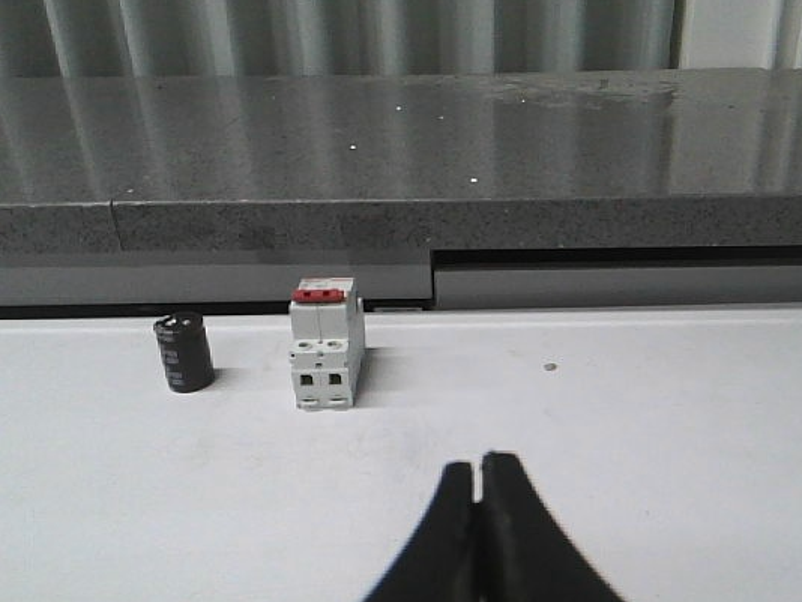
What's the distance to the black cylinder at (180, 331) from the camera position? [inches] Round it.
Looks like 19 inches.

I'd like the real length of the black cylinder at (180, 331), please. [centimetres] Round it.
It's 5 centimetres long.

